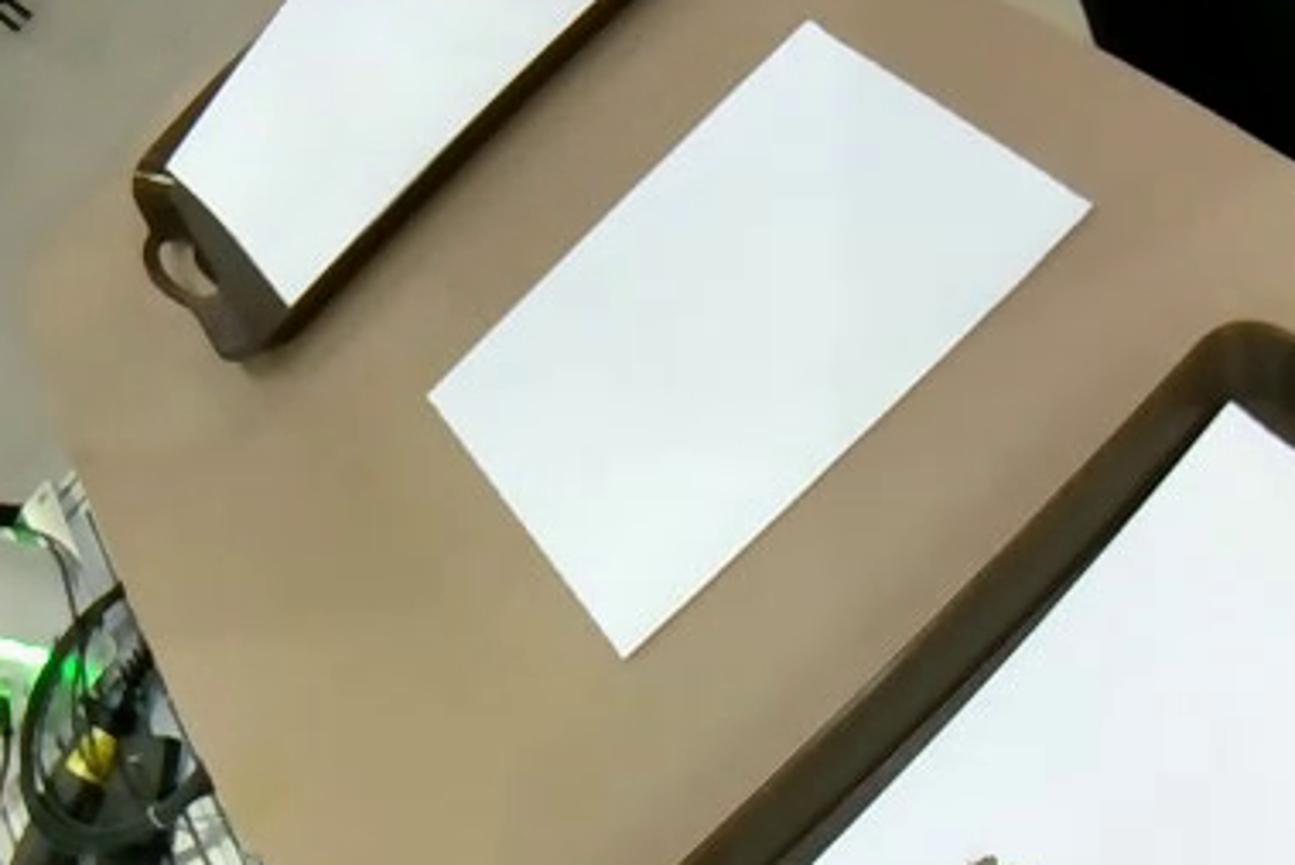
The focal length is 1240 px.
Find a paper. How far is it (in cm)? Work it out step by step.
Position in the image: (832, 227)
Endpoints: (532, 529), (947, 113)
Apparent size = sqrt((947 - 532)^2 + (529 - 113)^2) = 588 px
Physical size: about 29.3 cm
Distance = focal length * physical size / apparent size = 1240 * 29.3 / 588 = 61.8 cm
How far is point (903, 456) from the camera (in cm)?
52.1
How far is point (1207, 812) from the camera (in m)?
0.40
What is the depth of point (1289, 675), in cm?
40.4
